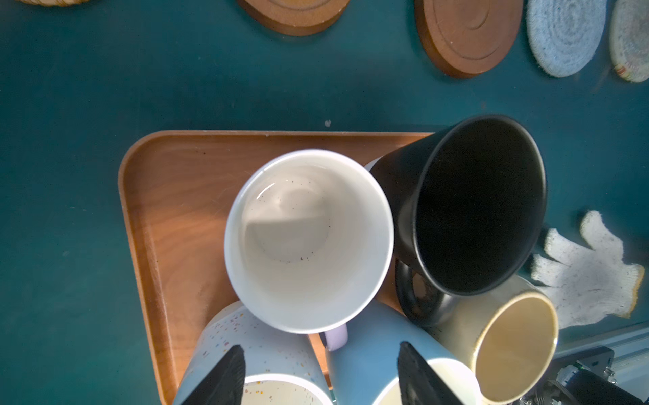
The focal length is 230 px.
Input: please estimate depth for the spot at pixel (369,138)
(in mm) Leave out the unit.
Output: 196
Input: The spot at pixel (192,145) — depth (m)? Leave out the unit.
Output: 0.165
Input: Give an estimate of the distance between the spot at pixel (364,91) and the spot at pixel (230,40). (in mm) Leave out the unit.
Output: 108
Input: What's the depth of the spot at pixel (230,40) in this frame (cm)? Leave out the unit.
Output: 16.2
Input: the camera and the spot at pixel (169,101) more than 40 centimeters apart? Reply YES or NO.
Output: NO
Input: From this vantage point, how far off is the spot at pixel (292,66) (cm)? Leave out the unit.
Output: 17.6
